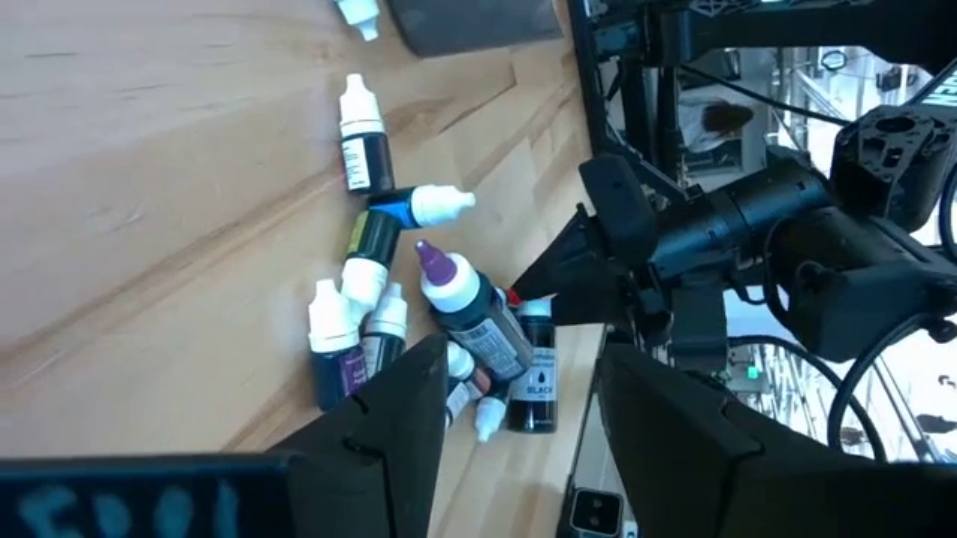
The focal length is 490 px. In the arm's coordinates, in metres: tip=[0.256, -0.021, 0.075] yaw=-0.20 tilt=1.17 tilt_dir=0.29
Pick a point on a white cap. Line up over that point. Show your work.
White cap: at (334, 329)
Going straight down, the gripper lands at: (287, 349)
Offset right in the image ≈ 0.008 m
Offset up in the image ≈ 0.006 m
Image right, in the arm's axes = (cos(yaw), sin(yaw)) = (cos(-0.20), sin(-0.20)) = (0.980, -0.199)
Image up, in the arm's axes = (-sin(yaw), cos(yaw)) = (0.199, 0.980)
Move = offset right × image right + offset up × image up = 0.008 × (0.980, -0.199) + 0.006 × (0.199, 0.980) = (0.009, 0.004) m
Target = tip + move = (0.256, -0.021) + (0.009, 0.004) = (0.265, -0.017) m
Length of the move = √(0.009² + 0.004²) = 0.010 m
Lined up before the move (within 0.02 m)? 0.010 < 0.02, so yes
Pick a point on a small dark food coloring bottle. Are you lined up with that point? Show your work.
Small dark food coloring bottle: at (533, 405)
Going straight down, the gripper lands at: (287, 349)
Offset right in the image ≈ 0.154 m
Offset up in the image ≈ -0.039 m
Image right, in the arm's axes = (cos(yaw), sin(yaw)) = (cos(-0.20), sin(-0.20)) = (0.980, -0.199)
Image up, in the arm's axes = (-sin(yaw), cos(yaw)) = (0.199, 0.980)
Move = offset right × image right + offset up × image up = 0.154 × (0.980, -0.199) + (-0.039) × (0.199, 0.980) = (0.143, -0.069) m
Target = tip + move = (0.256, -0.021) + (0.143, -0.069) = (0.399, -0.090) m
Length of the move = √(0.143² + (-0.069)²) = 0.159 m
Lined up (within 0.02 m)? 0.159 ≥ 0.02, so no
